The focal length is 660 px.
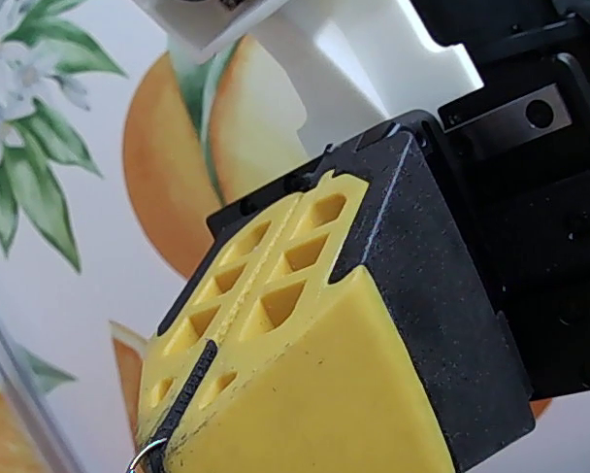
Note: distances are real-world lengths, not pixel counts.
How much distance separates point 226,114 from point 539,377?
539 mm

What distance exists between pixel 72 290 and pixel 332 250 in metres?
0.686

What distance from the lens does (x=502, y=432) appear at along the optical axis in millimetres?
104

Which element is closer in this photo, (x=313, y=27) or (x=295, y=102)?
(x=313, y=27)

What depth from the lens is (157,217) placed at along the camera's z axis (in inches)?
26.78

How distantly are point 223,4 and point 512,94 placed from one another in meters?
0.063

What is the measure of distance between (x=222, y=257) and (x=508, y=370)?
2.30 inches

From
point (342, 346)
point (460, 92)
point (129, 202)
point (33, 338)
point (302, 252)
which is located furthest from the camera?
point (33, 338)

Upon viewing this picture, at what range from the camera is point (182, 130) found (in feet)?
2.128

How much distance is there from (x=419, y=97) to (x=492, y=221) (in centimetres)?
3.5

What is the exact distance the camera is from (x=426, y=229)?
0.343ft

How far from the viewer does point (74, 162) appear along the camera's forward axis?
0.685 meters

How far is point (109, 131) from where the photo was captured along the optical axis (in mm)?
666

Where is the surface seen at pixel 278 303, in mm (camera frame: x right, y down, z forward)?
(-3, 10, 100)

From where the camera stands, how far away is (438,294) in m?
0.101

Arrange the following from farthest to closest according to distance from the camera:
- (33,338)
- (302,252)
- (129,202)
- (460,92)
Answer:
(33,338), (129,202), (460,92), (302,252)

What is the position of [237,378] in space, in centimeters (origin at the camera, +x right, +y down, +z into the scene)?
(-0.8, 1.9, 8.7)

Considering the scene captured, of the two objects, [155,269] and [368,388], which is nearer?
[368,388]

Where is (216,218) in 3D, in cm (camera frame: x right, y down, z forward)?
(-2.0, -0.5, 16.9)

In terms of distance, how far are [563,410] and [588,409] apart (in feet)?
0.095

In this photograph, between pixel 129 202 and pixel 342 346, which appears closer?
pixel 342 346

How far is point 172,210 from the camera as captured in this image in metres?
0.674

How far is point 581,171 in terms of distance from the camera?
0.121 meters
